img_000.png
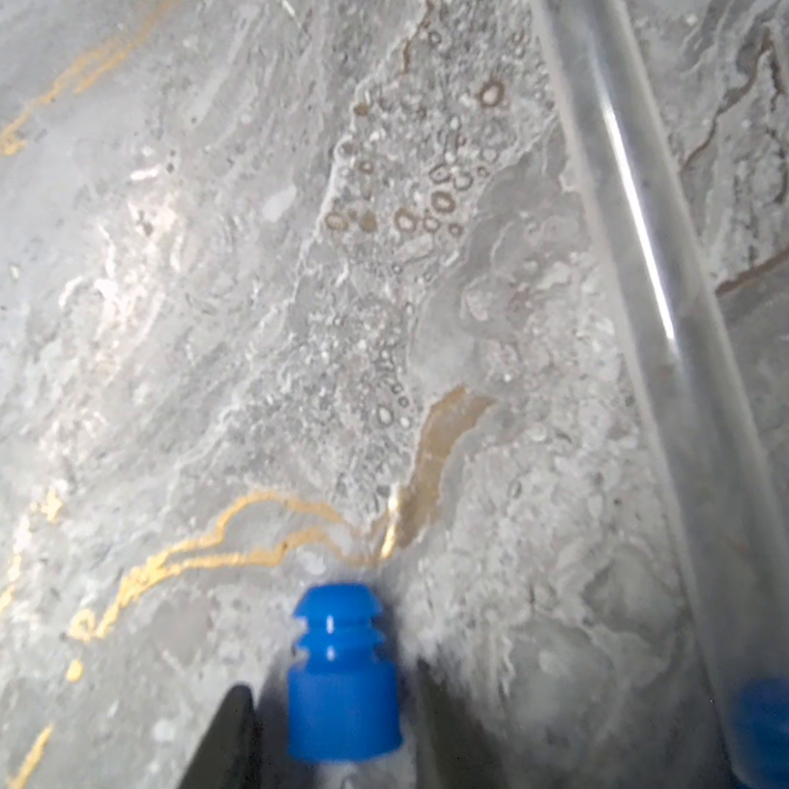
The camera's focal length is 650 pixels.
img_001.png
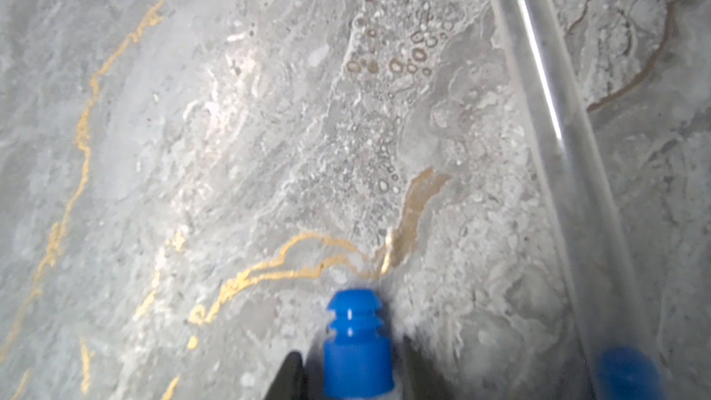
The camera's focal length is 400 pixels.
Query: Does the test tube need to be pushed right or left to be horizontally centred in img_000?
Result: left
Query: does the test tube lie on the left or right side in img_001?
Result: right
